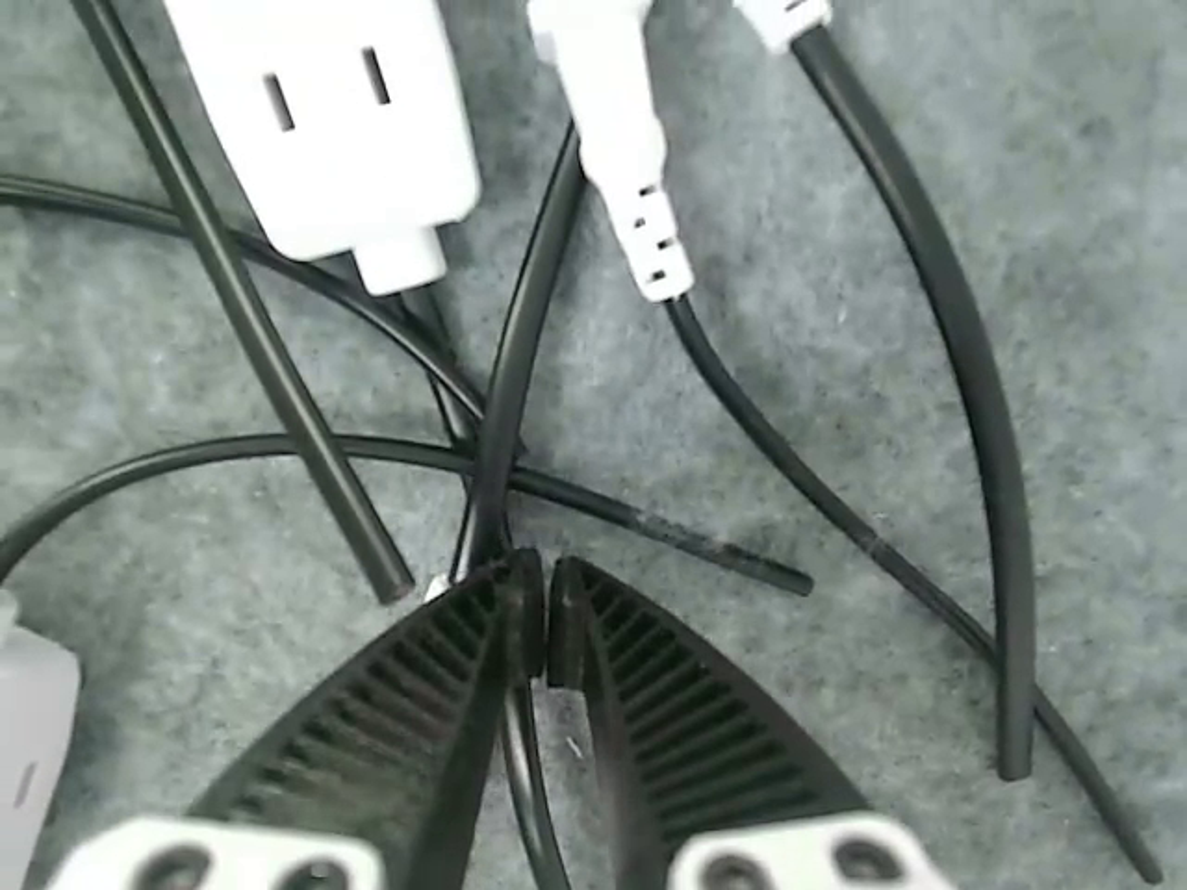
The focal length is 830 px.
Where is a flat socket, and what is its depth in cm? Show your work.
Pixel: (344, 121)
Endpoints: (228, 159), (462, 101)
Apparent size = sqrt((462 - 228)**2 + (159 - 101)**2) = 241 px
True size ~ 2.9 cm
Depth = focal length * true size / apparent size = 830 * 2.9 / 241 = 10.0 cm
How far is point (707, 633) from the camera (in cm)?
13.5
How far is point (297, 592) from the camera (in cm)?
13.0
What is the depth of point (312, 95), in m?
0.101
